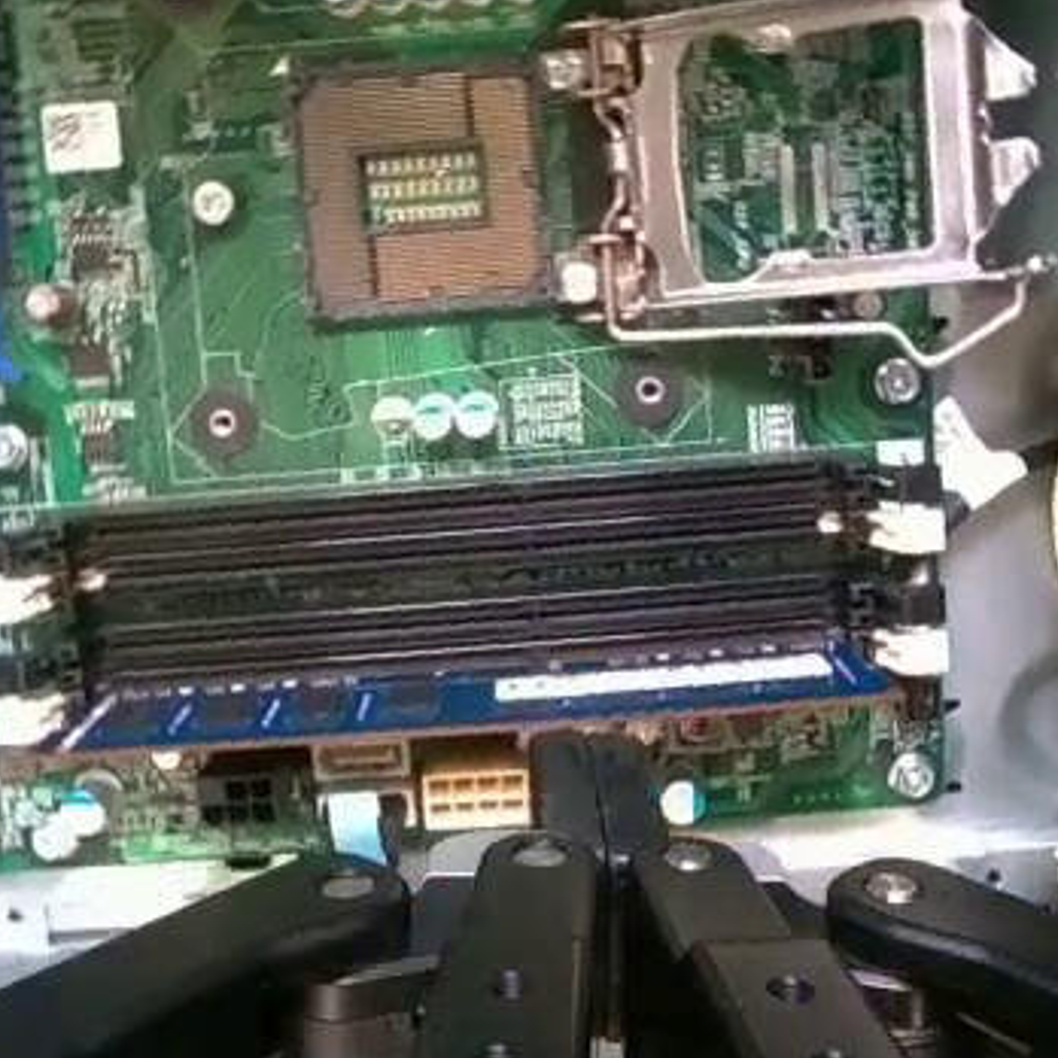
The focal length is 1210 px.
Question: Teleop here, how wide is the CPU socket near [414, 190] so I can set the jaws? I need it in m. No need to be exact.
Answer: 0.04

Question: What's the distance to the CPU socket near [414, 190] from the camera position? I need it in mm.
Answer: 205

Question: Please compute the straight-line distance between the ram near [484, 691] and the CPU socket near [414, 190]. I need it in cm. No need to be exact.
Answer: 9

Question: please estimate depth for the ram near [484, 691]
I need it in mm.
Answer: 198

